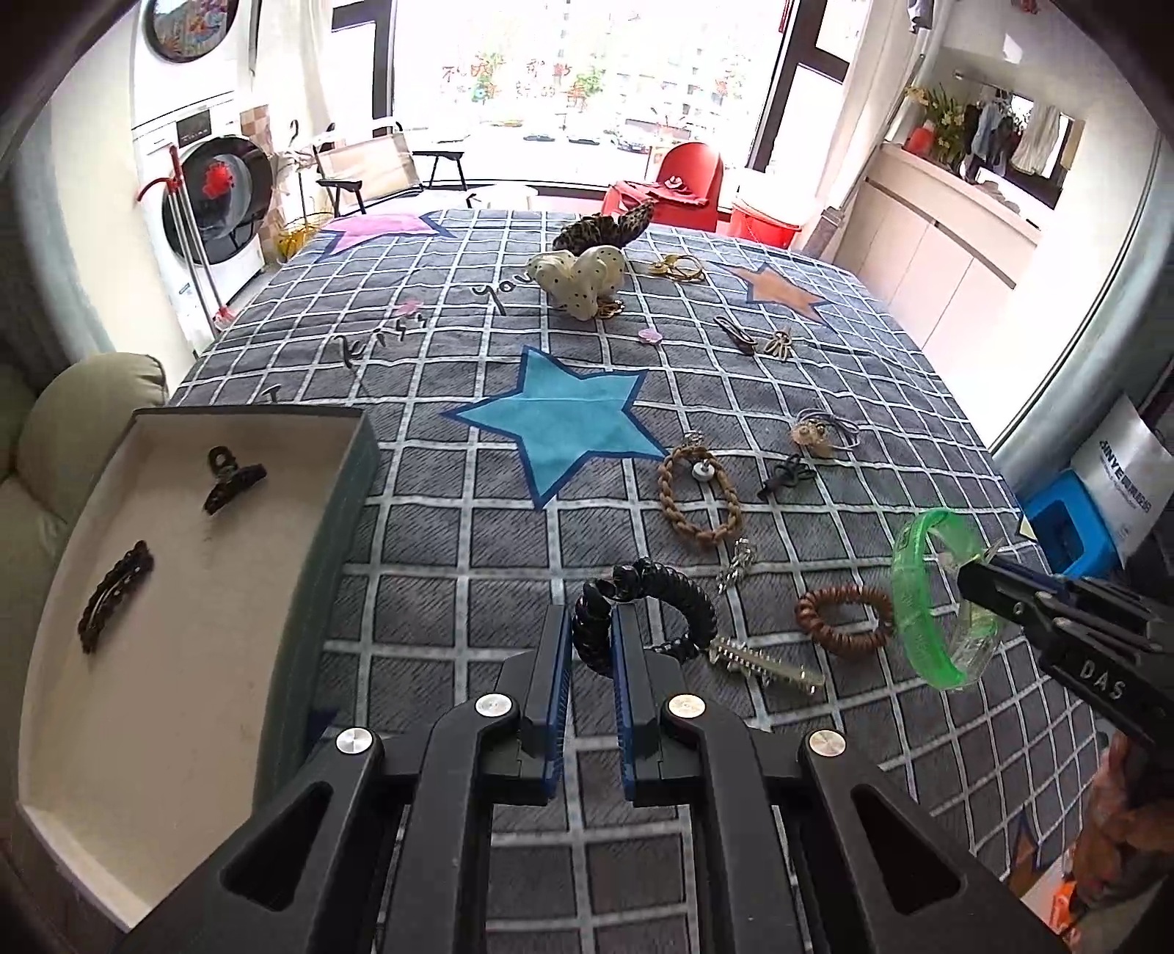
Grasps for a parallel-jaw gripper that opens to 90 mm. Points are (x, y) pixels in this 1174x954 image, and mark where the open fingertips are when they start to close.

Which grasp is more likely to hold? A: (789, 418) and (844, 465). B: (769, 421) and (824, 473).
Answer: A

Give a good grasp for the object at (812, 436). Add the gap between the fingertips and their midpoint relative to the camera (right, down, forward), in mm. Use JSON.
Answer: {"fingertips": [[783, 411], [850, 474]], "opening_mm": 66, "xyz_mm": [155, -42, 284]}

